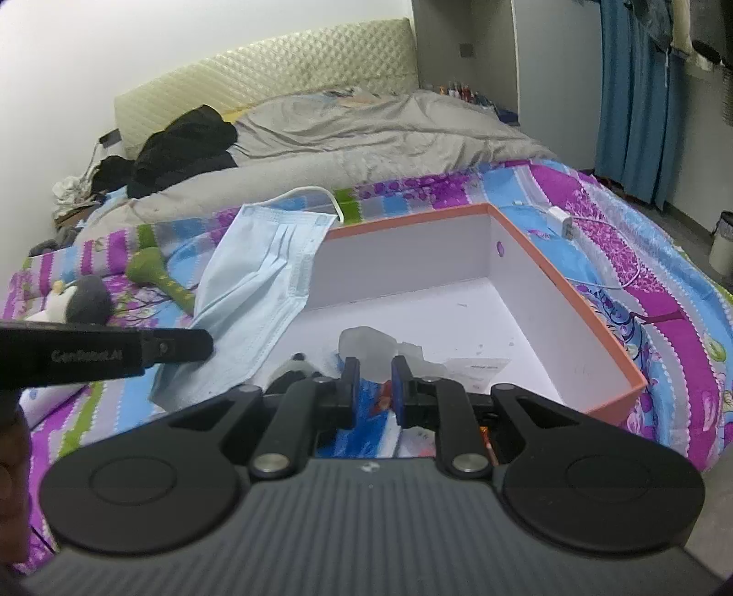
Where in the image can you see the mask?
(256, 279)

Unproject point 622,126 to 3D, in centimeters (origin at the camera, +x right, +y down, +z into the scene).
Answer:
(159.4, -100.1, 155.1)

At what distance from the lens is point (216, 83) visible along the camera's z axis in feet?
4.987

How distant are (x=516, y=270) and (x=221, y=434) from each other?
1.197 ft

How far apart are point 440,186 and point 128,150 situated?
195.7cm

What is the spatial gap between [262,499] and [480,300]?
1.378 feet

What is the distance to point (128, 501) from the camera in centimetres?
3.7

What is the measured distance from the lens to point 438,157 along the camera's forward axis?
0.750 m

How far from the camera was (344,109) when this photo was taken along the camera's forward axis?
1.071m

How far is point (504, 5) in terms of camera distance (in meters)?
1.246

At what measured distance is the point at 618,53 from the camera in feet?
4.271

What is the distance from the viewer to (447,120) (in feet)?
3.157

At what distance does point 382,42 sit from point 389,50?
0.193ft

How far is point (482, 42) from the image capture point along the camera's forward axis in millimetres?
1583

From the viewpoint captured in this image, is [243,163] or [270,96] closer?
[243,163]

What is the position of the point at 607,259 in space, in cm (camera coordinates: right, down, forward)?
(35.6, -3.6, 42.5)

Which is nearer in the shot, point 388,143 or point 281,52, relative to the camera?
point 388,143
